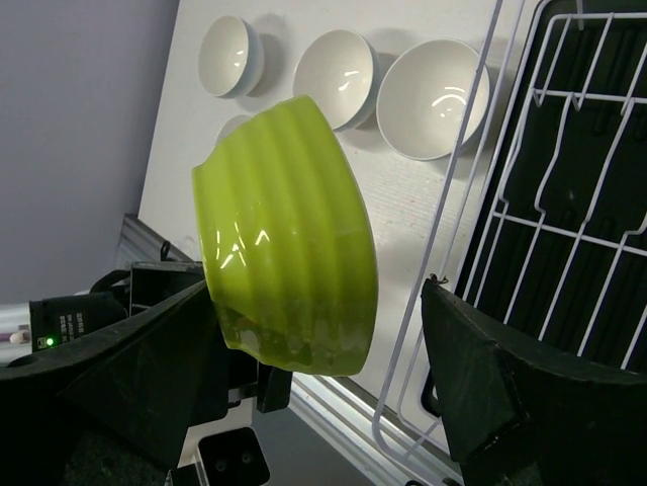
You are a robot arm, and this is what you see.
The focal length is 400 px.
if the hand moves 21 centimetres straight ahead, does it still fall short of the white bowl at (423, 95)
yes

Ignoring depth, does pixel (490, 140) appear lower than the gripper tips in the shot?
no

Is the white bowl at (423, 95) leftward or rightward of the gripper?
right

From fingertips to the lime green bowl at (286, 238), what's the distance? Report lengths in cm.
4.0

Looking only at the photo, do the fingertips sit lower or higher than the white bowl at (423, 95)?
lower

